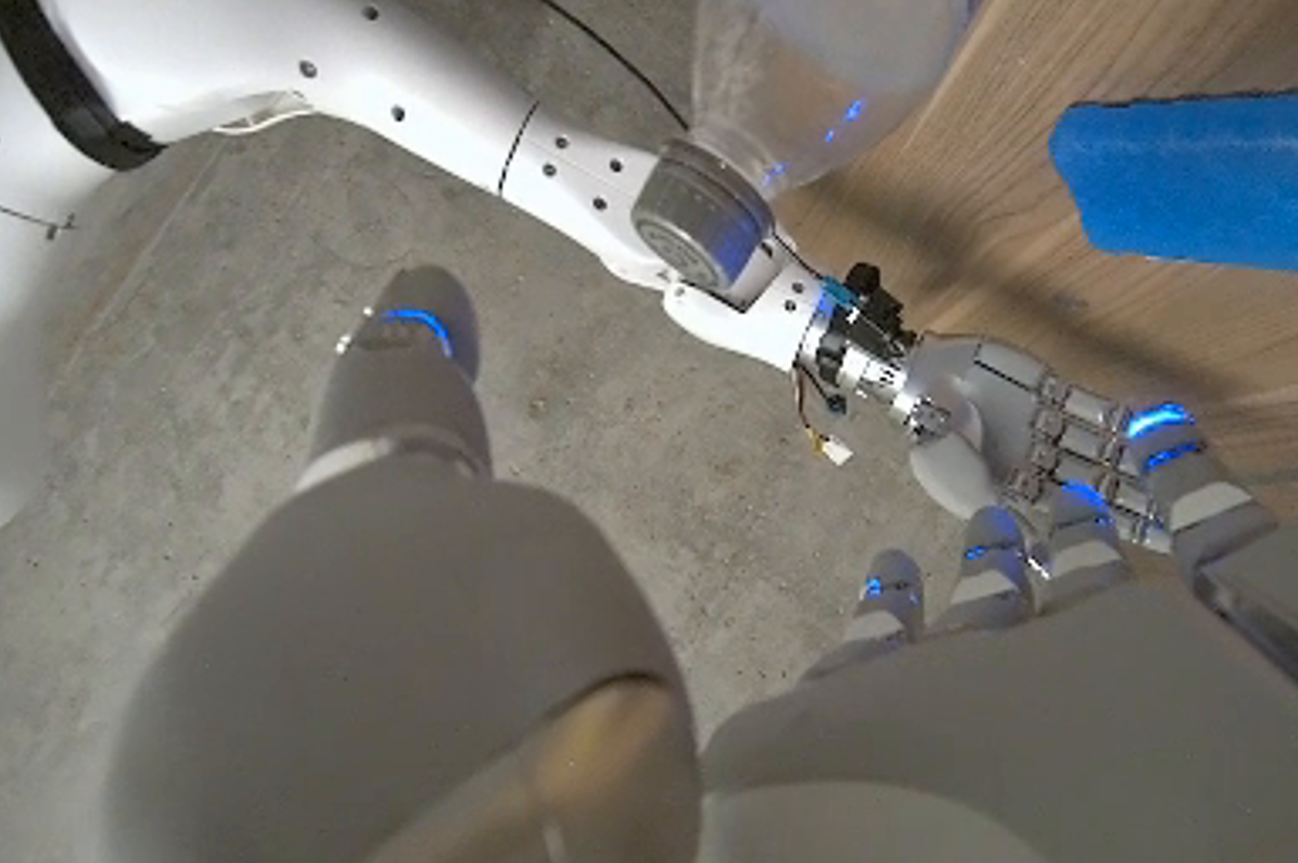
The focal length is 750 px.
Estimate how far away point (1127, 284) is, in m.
0.473
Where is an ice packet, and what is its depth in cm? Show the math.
Position in the image: (1225, 176)
Edge pixels: (1227, 96), (1227, 264)
Size in pixels = 264 - 96 = 168 px
Real size ≈ 7.7 cm
Distance from the camera = focal length · real size / size in pixels = 750 · 7.7 / 168 = 34.4 cm
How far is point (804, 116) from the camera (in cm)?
16.5
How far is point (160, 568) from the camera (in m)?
0.912
